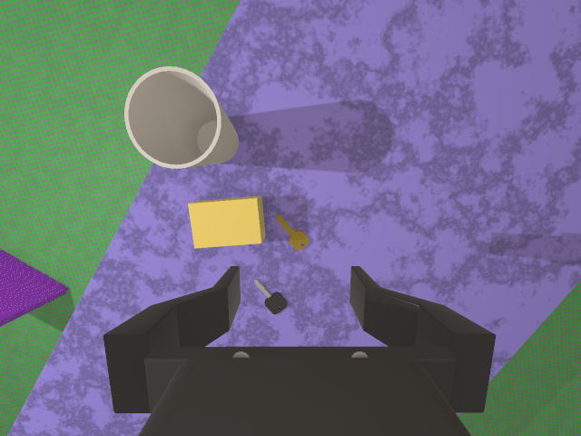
Give me the range from the camera to pixel <273, 122>. Answer: 27.5 cm
Say which is nearer to the lens: the key seen at <294, 235> or the cup seen at <178, 120>. Answer: the cup
Looking at this photo, what's the depth of the block seen at <227, 222>? Answer: 25.7 cm
Pixel <144, 6> and pixel <330, 303>: which is further from the camera? Answer: pixel <144, 6>
If I'm looking through this camera, how far away is pixel <338, 175>? Answer: 28.4 cm
Depth-wise, which is further back, pixel <309, 97> or pixel <19, 304>? Answer: pixel <19, 304>
Quick one: depth of pixel <412, 261>? Answer: 29.9 cm
